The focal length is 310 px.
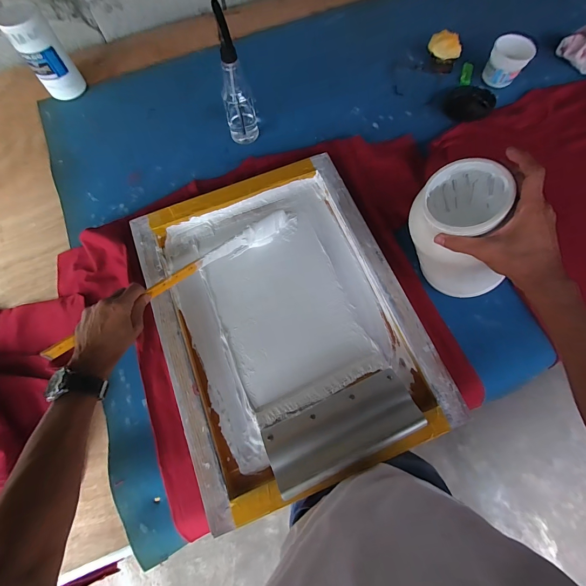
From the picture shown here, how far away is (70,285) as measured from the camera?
651 mm

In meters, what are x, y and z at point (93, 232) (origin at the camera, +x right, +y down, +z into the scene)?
(-0.421, -0.127, 0.643)

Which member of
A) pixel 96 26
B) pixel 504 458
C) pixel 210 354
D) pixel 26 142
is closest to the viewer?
pixel 210 354

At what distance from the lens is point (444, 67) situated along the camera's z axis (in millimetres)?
808

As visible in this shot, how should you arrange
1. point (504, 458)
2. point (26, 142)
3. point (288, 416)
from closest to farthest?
1. point (288, 416)
2. point (26, 142)
3. point (504, 458)

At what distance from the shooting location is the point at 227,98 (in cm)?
66.5

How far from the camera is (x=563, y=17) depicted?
903 mm

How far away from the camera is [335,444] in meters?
0.489

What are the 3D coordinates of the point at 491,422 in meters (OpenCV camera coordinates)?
(0.853, 0.555, 1.311)

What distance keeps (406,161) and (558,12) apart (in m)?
0.782

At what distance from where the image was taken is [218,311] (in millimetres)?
616

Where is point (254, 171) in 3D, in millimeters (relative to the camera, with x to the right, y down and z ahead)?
(-86, -273, 689)

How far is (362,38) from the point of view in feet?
2.848

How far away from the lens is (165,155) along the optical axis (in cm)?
76.0

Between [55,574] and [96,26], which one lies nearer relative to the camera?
[55,574]

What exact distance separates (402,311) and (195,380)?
0.402 metres

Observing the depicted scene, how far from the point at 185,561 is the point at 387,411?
4.253ft

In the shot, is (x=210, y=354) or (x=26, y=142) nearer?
(x=210, y=354)

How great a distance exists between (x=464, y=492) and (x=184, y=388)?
131.2 cm

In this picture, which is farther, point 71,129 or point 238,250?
point 71,129

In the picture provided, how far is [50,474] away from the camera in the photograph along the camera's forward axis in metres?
0.342

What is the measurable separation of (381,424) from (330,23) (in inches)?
42.78

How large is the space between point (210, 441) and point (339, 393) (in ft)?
0.770
